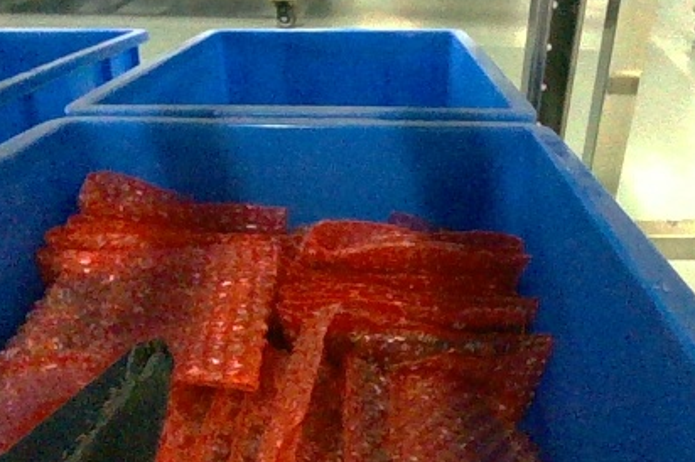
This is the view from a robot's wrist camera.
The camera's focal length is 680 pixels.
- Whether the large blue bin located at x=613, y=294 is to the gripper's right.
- Yes.
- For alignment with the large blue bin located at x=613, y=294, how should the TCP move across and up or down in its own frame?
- Right: 85 mm / down: 97 mm.
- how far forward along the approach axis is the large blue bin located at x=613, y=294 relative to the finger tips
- Roughly 150 mm.
